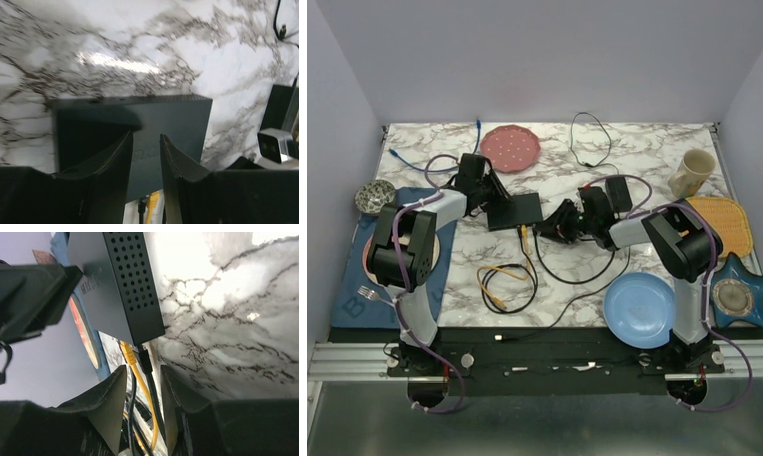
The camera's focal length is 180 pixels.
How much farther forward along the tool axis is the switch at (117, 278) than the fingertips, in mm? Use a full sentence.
Projected onto the approach axis, the distance from the fingertips to the switch at (117, 278) comes to 19mm.

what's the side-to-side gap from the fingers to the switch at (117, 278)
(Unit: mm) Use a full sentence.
The left-right offset of the switch at (117, 278) with respect to the end effector is 13mm left.

